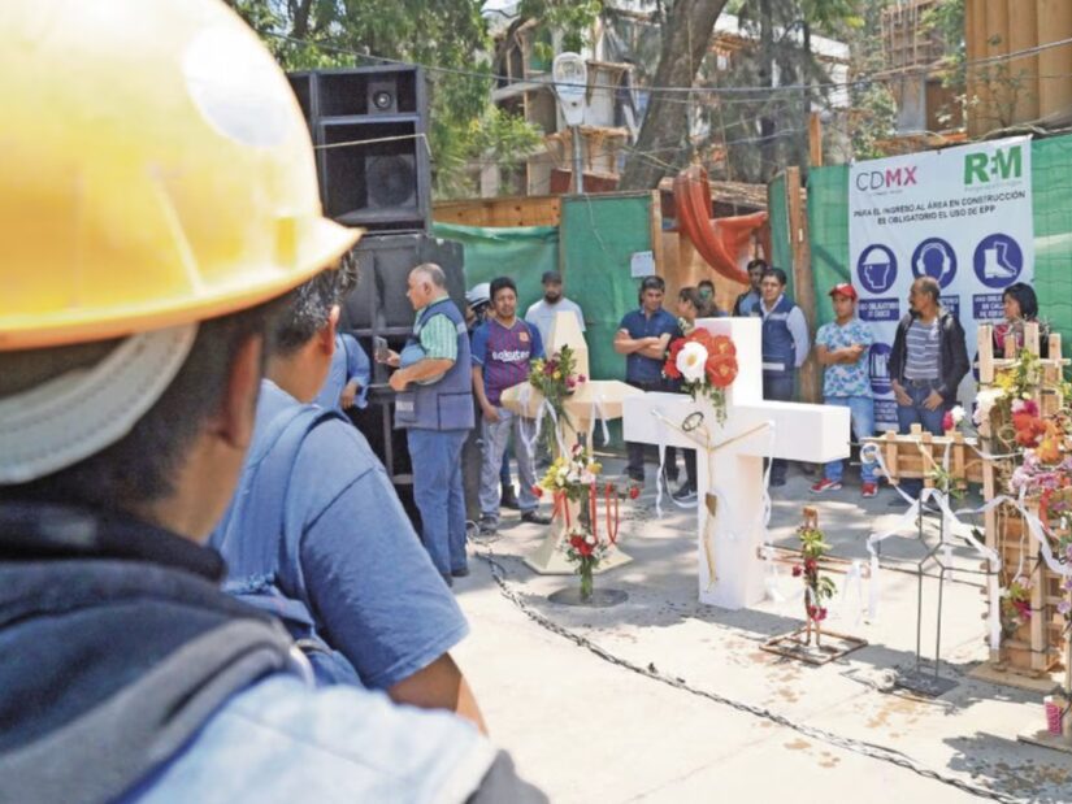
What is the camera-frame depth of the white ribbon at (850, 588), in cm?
513.5
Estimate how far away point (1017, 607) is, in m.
4.680
